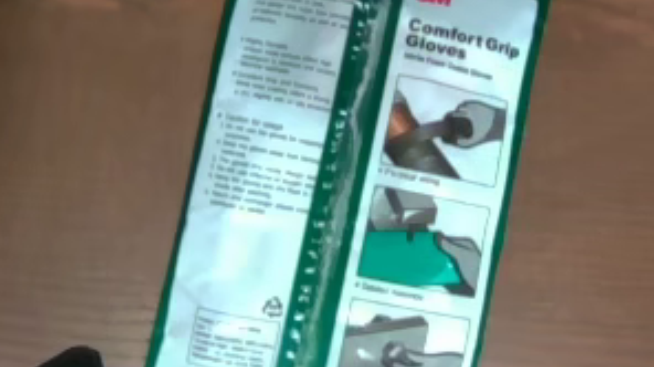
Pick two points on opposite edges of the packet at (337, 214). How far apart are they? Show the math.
Actual size ≈ 14.0 cm
Edges: (188, 185), (503, 247)
Size in the image = √((503 - 188)² + (247 - 185)²) = 321 px
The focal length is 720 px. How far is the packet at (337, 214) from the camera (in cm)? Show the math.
Depth = focal length · actual size / size in the image = 720 · 14.0 / 321 = 31.4 cm
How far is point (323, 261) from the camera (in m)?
0.309
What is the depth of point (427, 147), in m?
0.318
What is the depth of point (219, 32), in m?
0.317
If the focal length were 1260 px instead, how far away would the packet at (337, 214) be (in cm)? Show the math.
Depth = focal length · actual size / size in the image = 1260 · 14.0 / 321 = 55.0 cm
